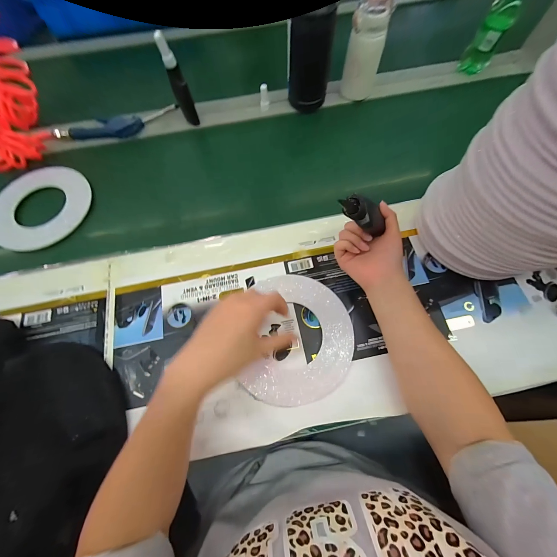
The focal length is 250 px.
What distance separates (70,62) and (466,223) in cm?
102.4

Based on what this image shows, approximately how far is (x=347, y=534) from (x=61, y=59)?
44.24 inches

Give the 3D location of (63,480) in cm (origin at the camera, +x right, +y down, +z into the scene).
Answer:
(-24.6, 23.1, 28.2)

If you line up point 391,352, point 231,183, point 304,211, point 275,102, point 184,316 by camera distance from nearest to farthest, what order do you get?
point 391,352
point 184,316
point 275,102
point 231,183
point 304,211

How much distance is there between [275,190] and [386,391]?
0.631 m

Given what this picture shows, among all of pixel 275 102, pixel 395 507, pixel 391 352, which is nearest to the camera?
pixel 395 507

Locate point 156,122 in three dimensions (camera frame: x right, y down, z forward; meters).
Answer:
(-0.282, -0.359, 0.568)

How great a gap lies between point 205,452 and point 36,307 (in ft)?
1.225

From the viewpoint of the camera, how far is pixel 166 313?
1.351ft

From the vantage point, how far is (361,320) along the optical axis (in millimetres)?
395

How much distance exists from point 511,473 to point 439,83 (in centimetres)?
83.7

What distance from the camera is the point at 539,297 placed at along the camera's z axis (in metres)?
0.394

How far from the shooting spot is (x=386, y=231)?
0.357 meters

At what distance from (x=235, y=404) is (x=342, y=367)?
16.6 centimetres

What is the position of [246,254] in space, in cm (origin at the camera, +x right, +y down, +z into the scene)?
(-5.8, -4.3, 44.3)

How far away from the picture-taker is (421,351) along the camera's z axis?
0.314 metres

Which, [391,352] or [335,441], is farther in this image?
[335,441]

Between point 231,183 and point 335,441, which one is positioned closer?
point 335,441

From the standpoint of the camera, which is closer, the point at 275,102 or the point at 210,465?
the point at 210,465

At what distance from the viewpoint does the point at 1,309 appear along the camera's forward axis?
0.415 meters

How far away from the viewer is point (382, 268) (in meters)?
0.348

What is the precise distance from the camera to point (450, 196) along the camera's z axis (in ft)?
1.162

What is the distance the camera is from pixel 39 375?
1.102 feet
